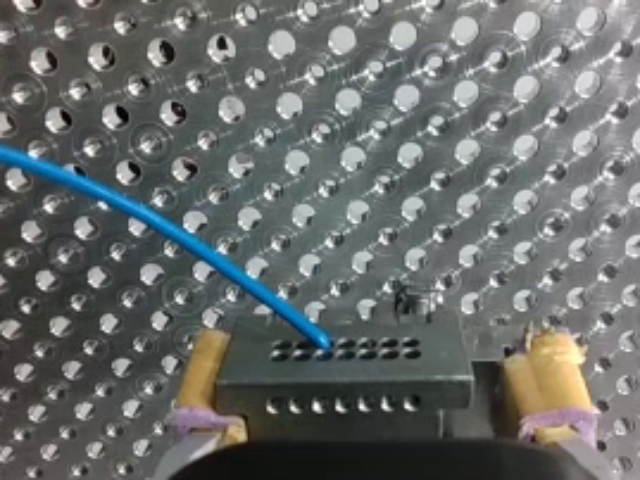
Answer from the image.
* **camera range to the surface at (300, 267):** 27.1 cm
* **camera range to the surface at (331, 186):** 25.9 cm
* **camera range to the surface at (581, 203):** 25.1 cm
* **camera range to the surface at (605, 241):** 25.6 cm
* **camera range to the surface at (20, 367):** 29.9 cm
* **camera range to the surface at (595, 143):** 24.3 cm
